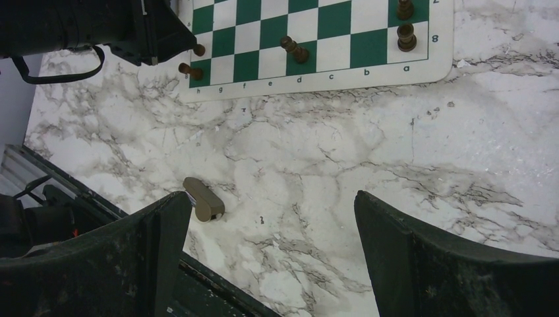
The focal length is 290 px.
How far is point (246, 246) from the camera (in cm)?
35.1
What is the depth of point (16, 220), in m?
0.410
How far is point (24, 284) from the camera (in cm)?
5.4
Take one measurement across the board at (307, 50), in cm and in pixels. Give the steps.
Actual size ≈ 28.9 cm
Endpoints: (206, 50), (452, 50)
Size in pixels = 452 - 206 = 246 px
